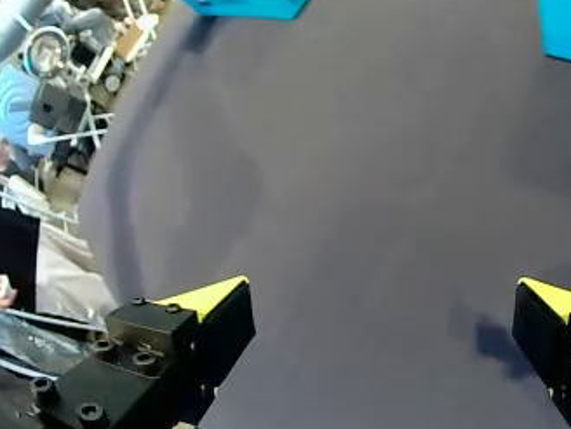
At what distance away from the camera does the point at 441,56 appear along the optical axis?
36.8 centimetres

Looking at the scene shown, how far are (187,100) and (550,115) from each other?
0.64 meters

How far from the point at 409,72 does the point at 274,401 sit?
43.7 centimetres

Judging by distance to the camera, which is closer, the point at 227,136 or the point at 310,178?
the point at 310,178

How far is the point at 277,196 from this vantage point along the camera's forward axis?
1.572ft

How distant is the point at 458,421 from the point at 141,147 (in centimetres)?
77.0

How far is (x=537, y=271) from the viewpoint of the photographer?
0.27 m

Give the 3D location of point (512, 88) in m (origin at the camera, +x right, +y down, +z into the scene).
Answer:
(0.230, -0.127, 0.306)

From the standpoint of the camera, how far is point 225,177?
557 mm

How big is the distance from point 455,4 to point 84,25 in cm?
370.4

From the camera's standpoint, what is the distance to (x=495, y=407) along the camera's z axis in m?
0.26

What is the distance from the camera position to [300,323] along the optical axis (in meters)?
0.42

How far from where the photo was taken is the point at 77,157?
10.729 ft

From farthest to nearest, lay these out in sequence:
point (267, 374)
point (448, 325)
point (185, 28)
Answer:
1. point (185, 28)
2. point (267, 374)
3. point (448, 325)

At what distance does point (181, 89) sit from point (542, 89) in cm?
66.8

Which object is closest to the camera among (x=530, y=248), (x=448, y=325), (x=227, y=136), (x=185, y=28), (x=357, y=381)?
(x=530, y=248)

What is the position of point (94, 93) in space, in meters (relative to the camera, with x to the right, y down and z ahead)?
(-2.027, -1.089, 3.260)

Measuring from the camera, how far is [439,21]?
379 millimetres

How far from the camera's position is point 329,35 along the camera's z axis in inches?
19.32

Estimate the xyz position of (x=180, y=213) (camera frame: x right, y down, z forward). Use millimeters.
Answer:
(-182, 3, 615)

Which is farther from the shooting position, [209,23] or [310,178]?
[209,23]

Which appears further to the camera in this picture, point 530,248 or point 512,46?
point 512,46

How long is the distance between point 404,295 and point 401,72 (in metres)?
0.26
